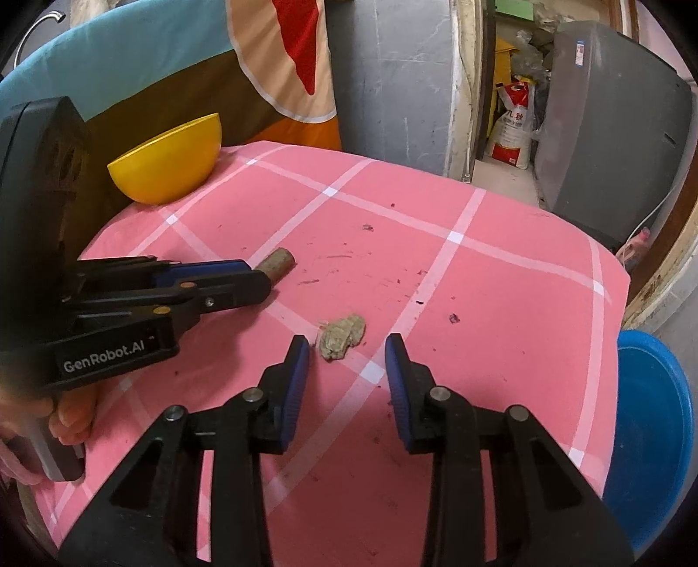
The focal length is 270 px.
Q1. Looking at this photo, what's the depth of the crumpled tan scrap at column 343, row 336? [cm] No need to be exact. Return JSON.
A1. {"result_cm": 13}

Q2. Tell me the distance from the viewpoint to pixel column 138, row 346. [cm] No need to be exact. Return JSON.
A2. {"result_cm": 7}

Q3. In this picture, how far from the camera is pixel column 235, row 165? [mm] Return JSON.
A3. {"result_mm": 255}

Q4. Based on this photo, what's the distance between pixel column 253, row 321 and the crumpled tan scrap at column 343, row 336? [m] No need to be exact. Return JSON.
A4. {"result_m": 0.05}

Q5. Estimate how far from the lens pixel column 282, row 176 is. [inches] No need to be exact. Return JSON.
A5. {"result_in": 9}

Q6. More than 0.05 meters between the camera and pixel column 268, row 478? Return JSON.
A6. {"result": true}

